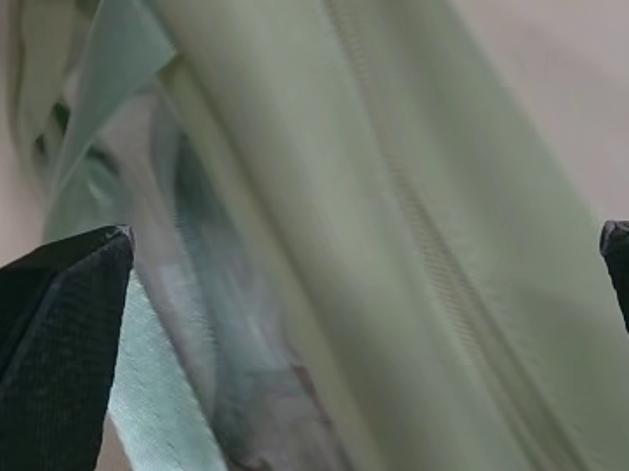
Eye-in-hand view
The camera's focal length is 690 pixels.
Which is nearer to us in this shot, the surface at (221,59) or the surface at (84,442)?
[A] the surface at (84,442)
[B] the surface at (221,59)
[A] the surface at (84,442)
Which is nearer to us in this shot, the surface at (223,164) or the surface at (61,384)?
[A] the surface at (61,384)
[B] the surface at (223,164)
[A] the surface at (61,384)
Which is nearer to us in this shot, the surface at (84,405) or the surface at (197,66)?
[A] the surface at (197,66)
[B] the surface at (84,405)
[B] the surface at (84,405)
